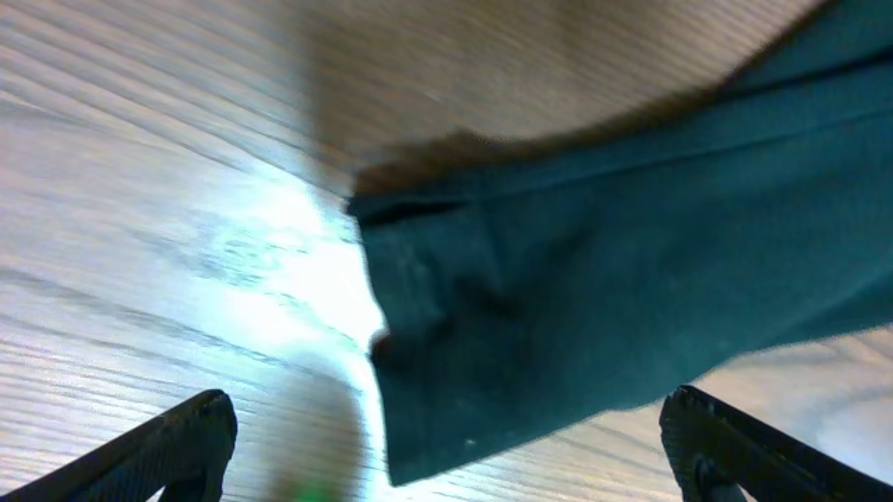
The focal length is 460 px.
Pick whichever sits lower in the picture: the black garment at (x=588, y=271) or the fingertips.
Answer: the fingertips
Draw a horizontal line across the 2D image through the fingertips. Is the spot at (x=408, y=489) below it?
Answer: yes
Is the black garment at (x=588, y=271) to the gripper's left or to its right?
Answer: right
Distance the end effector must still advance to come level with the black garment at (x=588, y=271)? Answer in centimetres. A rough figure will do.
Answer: ~9 centimetres
